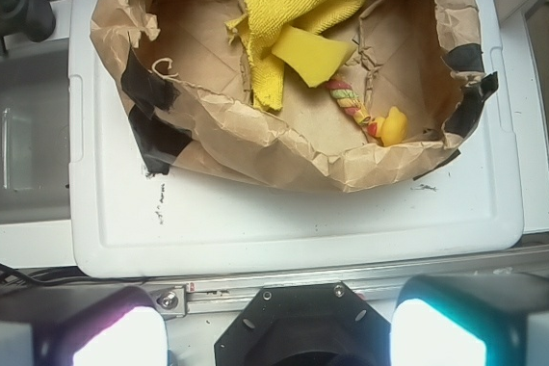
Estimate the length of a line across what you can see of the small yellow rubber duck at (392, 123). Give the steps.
True span ≈ 2.8 cm
Edge pixels: (378, 138), (403, 113)
Span in pixels = √((403 - 378)² + (138 - 113)²) = 35 px
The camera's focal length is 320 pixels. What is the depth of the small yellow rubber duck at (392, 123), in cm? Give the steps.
Depth = focal length · true span / span in pixels = 320 · 2.8 / 35 = 25.6 cm
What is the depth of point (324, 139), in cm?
28.3
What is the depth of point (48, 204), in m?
0.311
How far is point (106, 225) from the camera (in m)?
0.293
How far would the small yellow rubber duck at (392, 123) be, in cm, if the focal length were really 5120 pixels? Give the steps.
Depth = focal length · true span / span in pixels = 5120 · 2.8 / 35 = 409.6 cm
